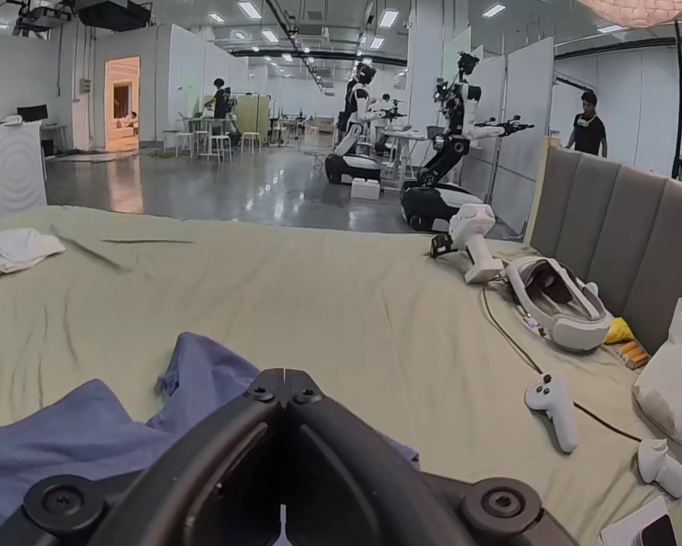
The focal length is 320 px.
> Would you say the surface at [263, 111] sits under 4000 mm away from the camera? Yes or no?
no
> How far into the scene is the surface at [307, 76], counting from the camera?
230.8 in
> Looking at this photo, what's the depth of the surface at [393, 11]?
194.9 in
